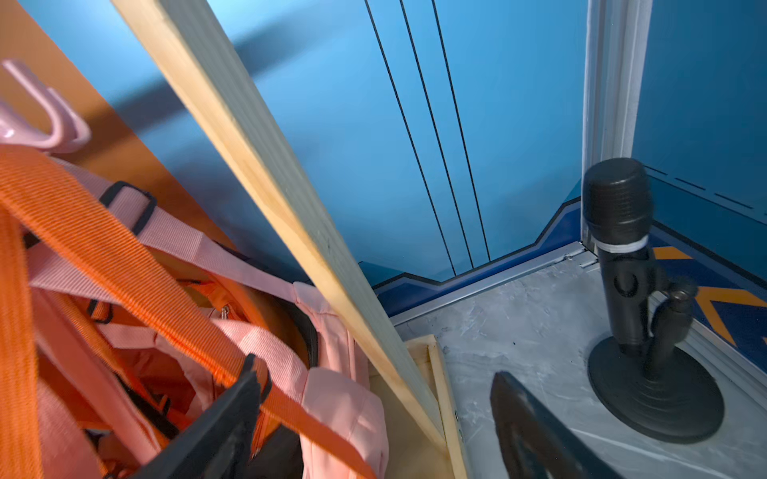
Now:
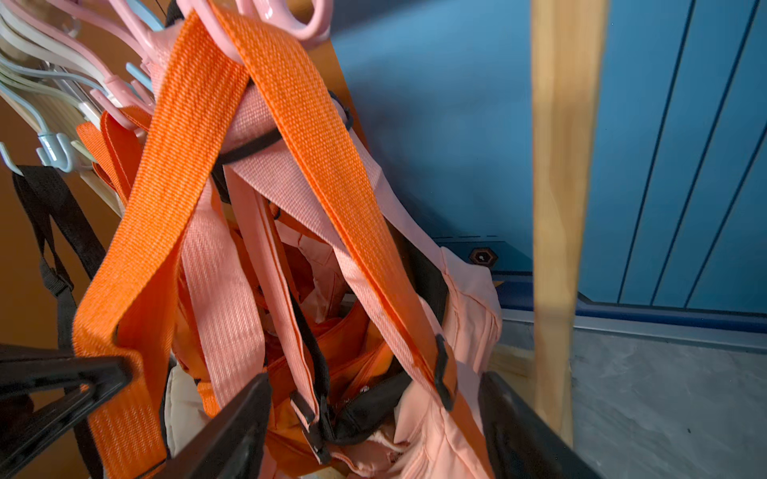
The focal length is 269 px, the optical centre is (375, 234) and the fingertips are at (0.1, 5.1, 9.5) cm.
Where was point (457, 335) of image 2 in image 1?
[325, 351]
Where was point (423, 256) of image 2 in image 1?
[272, 295]
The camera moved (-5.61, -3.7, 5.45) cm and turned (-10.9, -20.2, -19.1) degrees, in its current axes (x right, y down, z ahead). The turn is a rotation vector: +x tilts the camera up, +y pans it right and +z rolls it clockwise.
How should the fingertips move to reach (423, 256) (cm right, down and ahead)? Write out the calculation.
In image 1: (272, 295)
Lens distortion: small
Without the rotation = (272, 295) rotated by (10.9, 20.2, 19.1) degrees = (366, 222)
Parallax in x = 366 - 423 = -57 px
Pixels from centre = 366 - 375 = -9 px
Depth = (focal length * move right - pixels from centre * move ahead) / parallax = (269 * (-5.61) - (-9) * 5.45) / (-57) = (-1509.09 - (-49.05)) / (-57) = -1460.04 / (-57) = 25.6 cm
Right of the camera ~ 4.5 cm
Down from the camera ~ 1.9 cm
Offset = (right, down, depth) - fingertips = (4.5, 1.9, 25.6) - (0.1, 5.1, 9.5) = (4.4, -3.2, 16.1) cm
Between the fingers? no
